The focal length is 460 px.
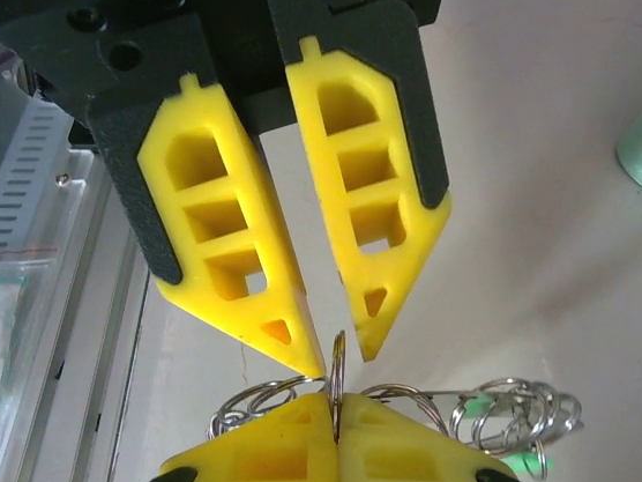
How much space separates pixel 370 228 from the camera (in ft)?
0.330

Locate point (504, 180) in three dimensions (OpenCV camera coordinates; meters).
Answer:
(0.143, -0.047, 0.353)

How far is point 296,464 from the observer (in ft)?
0.227

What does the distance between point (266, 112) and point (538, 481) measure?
0.805ft

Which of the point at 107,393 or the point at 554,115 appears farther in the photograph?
the point at 554,115

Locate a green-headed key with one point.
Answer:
(528, 465)

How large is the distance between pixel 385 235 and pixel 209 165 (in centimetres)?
4.3

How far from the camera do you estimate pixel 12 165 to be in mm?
356

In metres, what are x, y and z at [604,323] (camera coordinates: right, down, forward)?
(0.189, 0.055, 0.295)

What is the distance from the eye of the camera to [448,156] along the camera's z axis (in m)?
0.365

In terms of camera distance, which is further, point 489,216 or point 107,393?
point 489,216

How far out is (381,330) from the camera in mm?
94

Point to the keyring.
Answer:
[338, 361]

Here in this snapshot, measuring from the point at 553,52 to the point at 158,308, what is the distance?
1.374 ft

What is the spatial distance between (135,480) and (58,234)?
0.588 ft

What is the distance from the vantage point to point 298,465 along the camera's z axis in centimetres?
6.8

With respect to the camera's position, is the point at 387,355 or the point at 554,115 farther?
the point at 554,115

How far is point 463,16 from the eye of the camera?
1.496 feet

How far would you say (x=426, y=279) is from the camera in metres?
0.311
